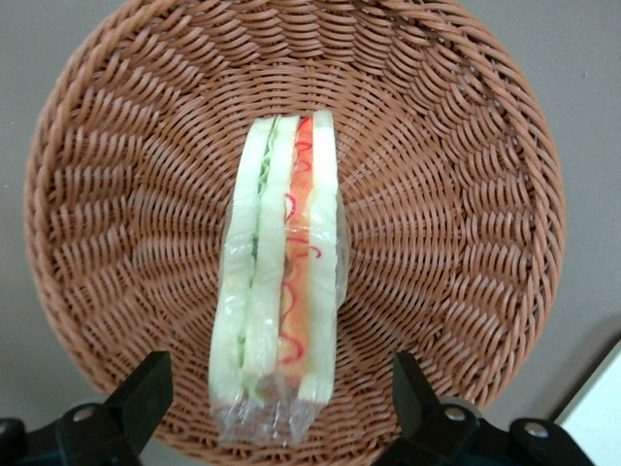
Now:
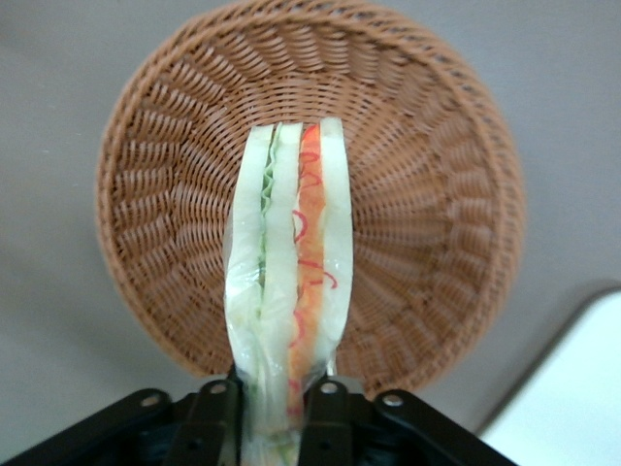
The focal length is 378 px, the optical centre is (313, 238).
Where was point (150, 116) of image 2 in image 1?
[105, 97]
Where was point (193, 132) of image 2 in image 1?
[160, 125]
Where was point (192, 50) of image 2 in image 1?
[163, 15]
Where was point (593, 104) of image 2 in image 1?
out of view
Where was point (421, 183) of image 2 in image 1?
[433, 195]
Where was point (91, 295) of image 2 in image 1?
[18, 327]
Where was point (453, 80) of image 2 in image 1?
[485, 63]
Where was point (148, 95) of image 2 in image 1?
[103, 70]
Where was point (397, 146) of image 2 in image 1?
[407, 149]
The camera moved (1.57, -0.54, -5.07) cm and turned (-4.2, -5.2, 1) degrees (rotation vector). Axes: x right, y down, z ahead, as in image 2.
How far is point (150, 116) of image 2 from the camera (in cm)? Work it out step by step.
Same point in image 1: (105, 97)
Lens distortion: small
Without the rotation = (105, 97) rotated by (4.2, 5.2, -1) degrees = (140, 75)
Disparity in y = 75 − 116 = -41 px
Pixels from centre = 75 − 238 = -163 px
Depth = (focal length × move down − pixels from centre × move ahead) / disparity = (378 × (-0.54) − (-163) × (-5.07)) / (-41) = (-204.12 − 826.41) / (-41) = -1030.53 / (-41) = 25.1 cm
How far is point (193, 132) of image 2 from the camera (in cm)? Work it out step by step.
Same point in image 1: (160, 125)
Lens distortion: small
Without the rotation = (160, 125) rotated by (4.2, 5.2, -1) degrees = (193, 101)
Disparity in y = 101 − 132 = -31 px
Pixels from centre = 101 − 238 = -137 px
Depth = (focal length × move down − pixels from centre × move ahead) / disparity = (378 × (-0.54) − (-137) × (-5.07)) / (-31) = (-204.12 − 694.59) / (-31) = -898.71 / (-31) = 29.0 cm
